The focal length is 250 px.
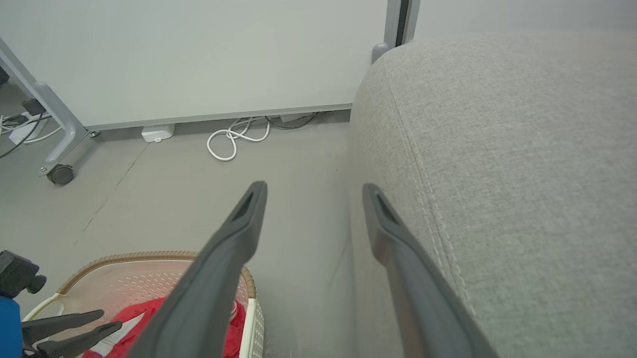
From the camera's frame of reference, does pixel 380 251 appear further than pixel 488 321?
No

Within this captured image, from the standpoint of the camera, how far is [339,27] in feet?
1.868

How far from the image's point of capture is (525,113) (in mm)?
173

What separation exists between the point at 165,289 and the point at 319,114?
25.44 inches

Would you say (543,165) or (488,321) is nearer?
(488,321)

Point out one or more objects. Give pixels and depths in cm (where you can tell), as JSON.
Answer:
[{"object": "coiled white cable", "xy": [228, 142]}, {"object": "wall", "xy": [198, 60], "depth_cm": 62.1}]

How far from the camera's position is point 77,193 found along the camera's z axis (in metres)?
0.671

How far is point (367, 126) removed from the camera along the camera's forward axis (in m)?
0.275

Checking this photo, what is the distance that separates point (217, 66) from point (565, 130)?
2.272 feet

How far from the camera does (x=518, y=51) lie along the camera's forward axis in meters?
0.241

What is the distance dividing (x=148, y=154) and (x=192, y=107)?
0.712ft

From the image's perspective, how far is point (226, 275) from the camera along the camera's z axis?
6.8 cm

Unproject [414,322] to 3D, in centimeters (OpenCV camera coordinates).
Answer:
(2.4, 3.5, 5.8)

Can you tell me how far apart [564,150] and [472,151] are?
0.171 ft

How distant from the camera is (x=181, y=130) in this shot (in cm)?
83.7

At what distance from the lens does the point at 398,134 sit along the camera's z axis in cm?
21.7

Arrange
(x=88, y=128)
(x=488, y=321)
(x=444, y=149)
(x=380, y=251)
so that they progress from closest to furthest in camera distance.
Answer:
(x=380, y=251) → (x=488, y=321) → (x=444, y=149) → (x=88, y=128)

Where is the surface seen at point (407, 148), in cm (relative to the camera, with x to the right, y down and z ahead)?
(7.5, -2.3, 20.0)
